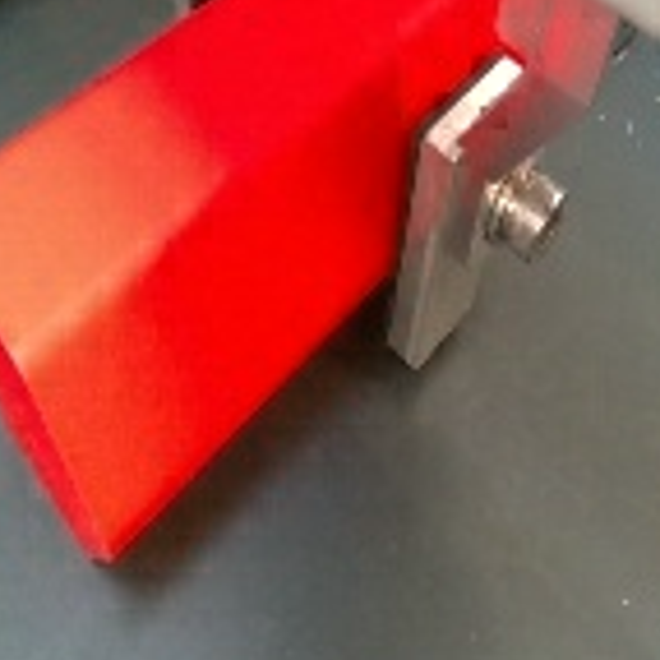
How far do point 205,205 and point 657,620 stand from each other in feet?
0.296

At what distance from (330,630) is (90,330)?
0.055 metres

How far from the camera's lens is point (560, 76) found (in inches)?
4.26

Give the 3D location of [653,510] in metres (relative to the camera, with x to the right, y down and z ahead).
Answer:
(0.058, 0.024, 0.133)

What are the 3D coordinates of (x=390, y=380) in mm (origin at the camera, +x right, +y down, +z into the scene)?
(11, 7, 141)

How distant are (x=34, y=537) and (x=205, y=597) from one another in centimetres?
3.1

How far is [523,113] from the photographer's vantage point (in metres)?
0.116

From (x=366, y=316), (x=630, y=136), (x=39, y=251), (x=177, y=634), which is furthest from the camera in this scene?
(x=630, y=136)

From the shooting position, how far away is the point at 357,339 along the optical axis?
14.5 centimetres

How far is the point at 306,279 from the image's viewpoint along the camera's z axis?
12.1 cm

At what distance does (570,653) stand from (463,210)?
0.057m

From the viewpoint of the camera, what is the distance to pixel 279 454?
132 millimetres

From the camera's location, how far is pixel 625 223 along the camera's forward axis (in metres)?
0.165

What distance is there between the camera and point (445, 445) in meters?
0.136

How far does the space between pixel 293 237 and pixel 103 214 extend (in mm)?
30

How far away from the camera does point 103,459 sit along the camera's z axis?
101 mm

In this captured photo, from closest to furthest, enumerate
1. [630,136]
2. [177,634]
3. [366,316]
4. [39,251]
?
[39,251] < [177,634] < [366,316] < [630,136]

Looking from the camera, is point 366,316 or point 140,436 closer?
point 140,436

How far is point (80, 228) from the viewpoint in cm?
9.7

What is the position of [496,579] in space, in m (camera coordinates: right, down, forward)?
(0.028, 0.032, 0.124)

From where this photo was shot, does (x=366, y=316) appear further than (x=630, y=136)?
No

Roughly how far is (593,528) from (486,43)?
70mm

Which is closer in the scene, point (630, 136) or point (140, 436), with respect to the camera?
point (140, 436)
